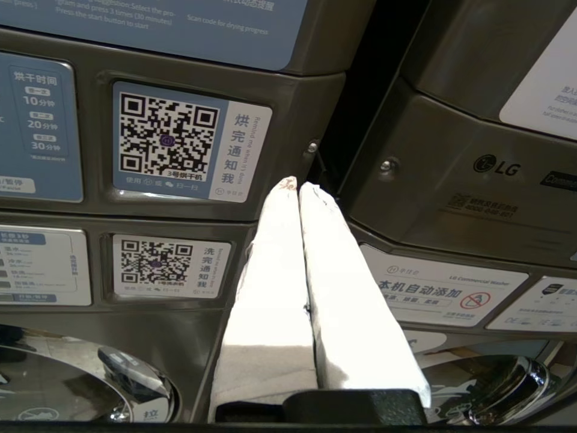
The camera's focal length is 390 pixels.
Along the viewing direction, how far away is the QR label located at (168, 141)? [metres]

0.261 m

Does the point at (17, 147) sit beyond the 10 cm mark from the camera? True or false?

true

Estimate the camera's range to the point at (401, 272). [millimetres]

402 mm

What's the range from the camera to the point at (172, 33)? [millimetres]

213 mm

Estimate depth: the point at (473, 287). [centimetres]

43.4 cm

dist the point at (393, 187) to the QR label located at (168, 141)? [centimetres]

18.7 cm

